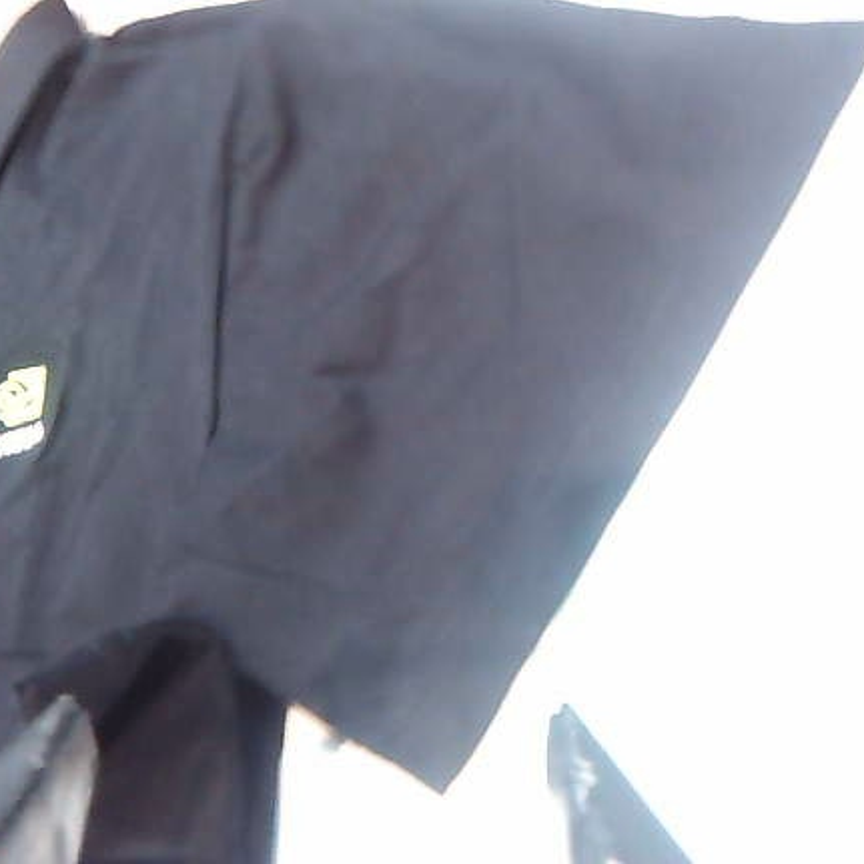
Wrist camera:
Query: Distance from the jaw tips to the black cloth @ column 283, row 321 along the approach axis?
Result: Approximately 174 mm
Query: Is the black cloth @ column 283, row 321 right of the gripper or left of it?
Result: Left
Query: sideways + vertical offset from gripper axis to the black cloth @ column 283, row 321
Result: 30 mm left, 43 mm down
